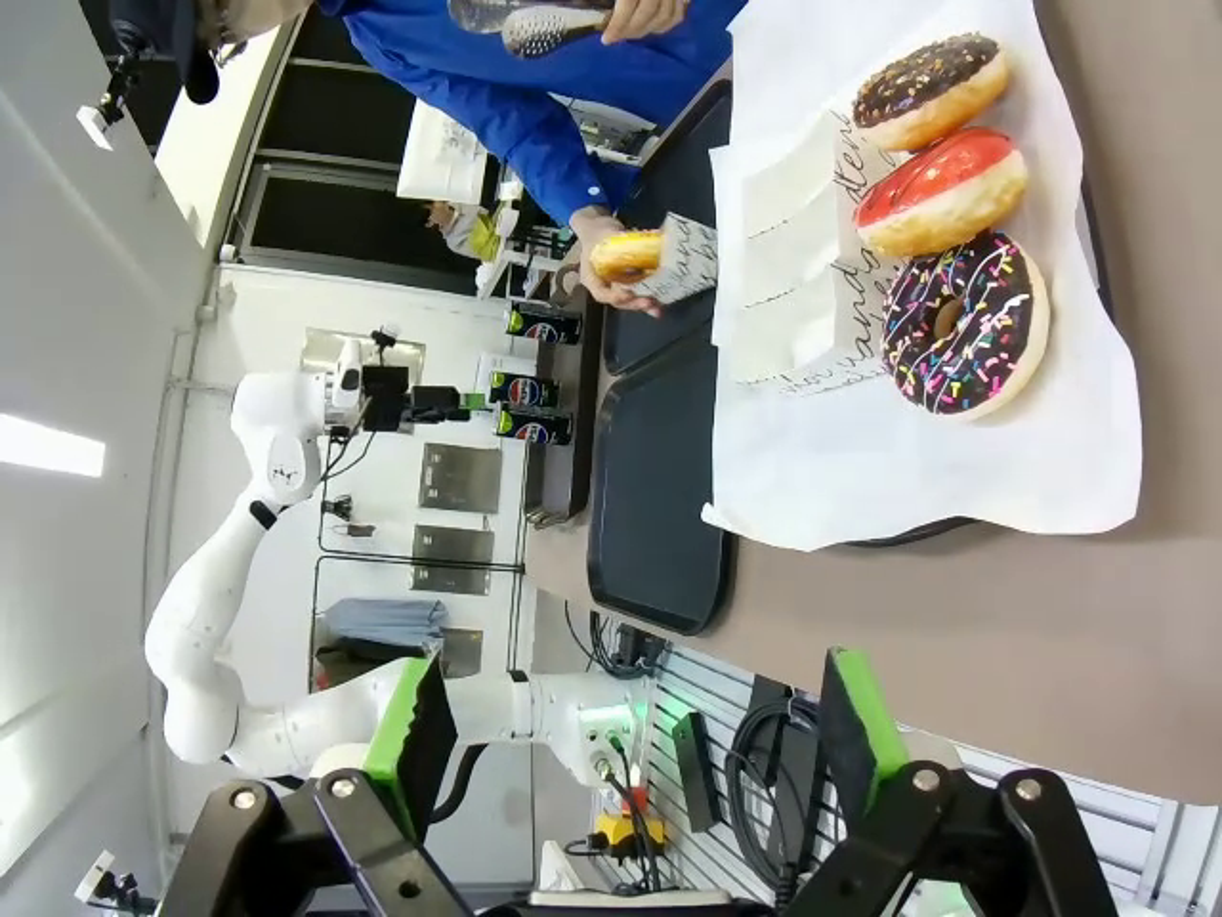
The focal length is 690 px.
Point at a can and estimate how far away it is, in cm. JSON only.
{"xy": [516, 390], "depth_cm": 106.1}
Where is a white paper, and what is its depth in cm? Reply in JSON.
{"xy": [850, 463], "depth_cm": 39.2}
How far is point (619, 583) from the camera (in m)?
0.767
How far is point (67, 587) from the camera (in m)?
2.341
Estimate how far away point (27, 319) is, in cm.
188.1
